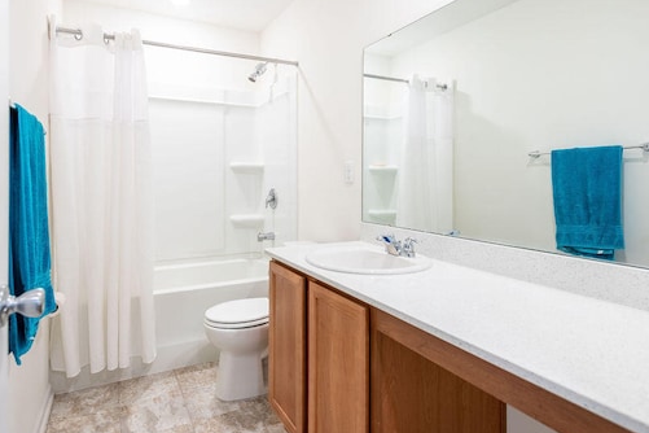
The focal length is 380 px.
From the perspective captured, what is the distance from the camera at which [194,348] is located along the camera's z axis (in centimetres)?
249

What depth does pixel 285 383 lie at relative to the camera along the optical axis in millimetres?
1674

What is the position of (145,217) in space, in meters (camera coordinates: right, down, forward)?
(-1.06, 0.00, 2.17)

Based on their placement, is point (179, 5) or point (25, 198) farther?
point (179, 5)

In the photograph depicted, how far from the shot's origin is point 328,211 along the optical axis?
2409mm

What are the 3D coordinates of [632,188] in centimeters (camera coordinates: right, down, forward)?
(83, -8, 109)

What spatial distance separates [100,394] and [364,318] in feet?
6.04

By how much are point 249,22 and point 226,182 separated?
137cm

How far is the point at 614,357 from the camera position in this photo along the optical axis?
768 millimetres

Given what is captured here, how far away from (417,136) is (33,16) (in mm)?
1797

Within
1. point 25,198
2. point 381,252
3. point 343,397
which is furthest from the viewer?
point 381,252

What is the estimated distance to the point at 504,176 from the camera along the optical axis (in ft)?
4.62

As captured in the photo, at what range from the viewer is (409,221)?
5.95 feet

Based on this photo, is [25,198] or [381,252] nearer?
[25,198]

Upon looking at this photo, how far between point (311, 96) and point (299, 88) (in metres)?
0.20

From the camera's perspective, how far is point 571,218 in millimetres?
1212

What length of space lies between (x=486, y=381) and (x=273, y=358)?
1.15 m

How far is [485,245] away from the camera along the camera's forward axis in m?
1.45

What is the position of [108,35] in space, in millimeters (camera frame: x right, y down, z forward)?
(-1250, -1043, 2067)

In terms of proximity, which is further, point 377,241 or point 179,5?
point 179,5

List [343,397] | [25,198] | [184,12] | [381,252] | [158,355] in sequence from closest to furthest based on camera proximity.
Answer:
1. [25,198]
2. [343,397]
3. [381,252]
4. [158,355]
5. [184,12]

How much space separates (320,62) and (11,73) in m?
1.67

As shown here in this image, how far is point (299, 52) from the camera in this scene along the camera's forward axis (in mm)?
2648
